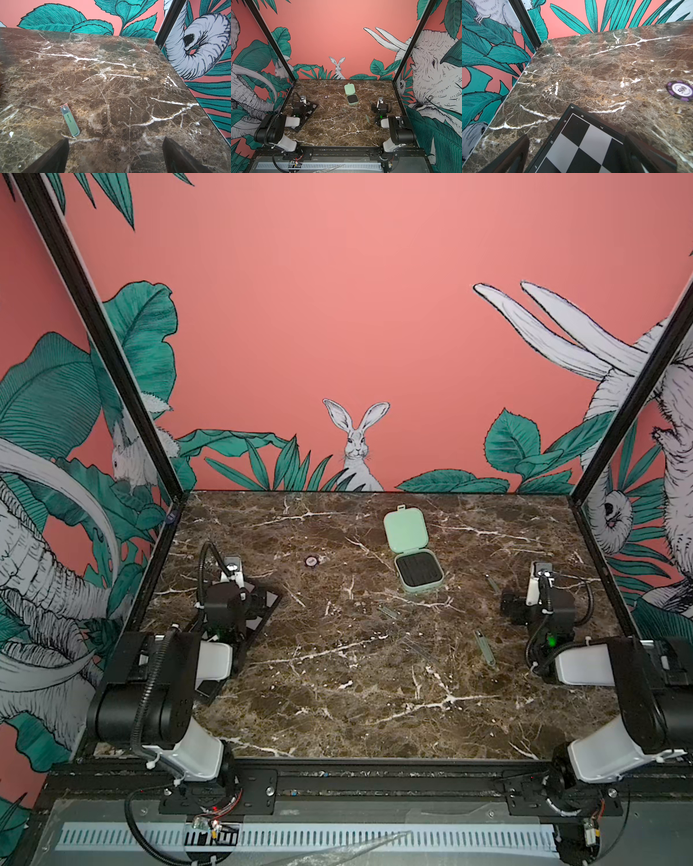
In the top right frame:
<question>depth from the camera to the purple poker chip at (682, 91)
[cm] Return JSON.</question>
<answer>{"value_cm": 17.3}</answer>
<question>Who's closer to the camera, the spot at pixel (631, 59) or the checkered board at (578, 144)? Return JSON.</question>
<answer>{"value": "checkered board at (578, 144)"}</answer>
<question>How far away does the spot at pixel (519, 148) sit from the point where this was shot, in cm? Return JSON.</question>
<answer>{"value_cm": 7.9}</answer>
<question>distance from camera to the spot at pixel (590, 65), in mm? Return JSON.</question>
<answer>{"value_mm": 266}</answer>
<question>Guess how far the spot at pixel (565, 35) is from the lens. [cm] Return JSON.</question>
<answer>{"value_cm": 41.2}</answer>
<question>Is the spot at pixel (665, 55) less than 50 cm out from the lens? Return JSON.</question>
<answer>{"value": true}</answer>
